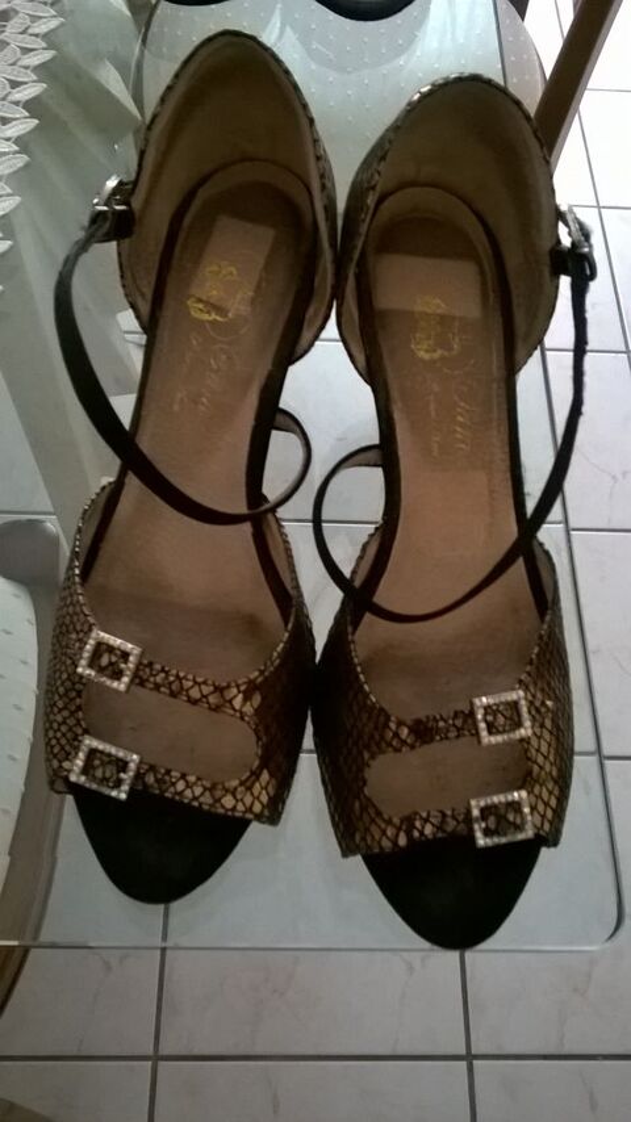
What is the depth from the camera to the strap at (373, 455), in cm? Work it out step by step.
Edges: (596, 263), (322, 567)
Actual size parallel to the image plane ~ 12.2 cm
Apparent size = sqrt((596 - 322)**2 + (567 - 263)**2) = 409 px
Focal length ~ 920 px
Distance = focal length * actual size / apparent size = 920 * 12.2 / 409 = 27.4 cm
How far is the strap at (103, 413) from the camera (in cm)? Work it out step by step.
Edges: (75, 240), (274, 513)
Actual size parallel to the image plane ~ 10.2 cm
Apparent size = sqrt((274 - 75)**2 + (513 - 240)**2) = 338 px
Distance = focal length * actual size / apparent size = 920 * 10.2 / 338 = 27.8 cm
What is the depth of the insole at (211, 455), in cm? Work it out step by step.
Edges: (227, 171), (199, 778)
Actual size parallel to the image plane ~ 20.2 cm
Apparent size = sqrt((227 - 199)**2 + (778 - 171)**2) = 608 px
Distance = focal length * actual size / apparent size = 920 * 20.2 / 608 = 30.6 cm
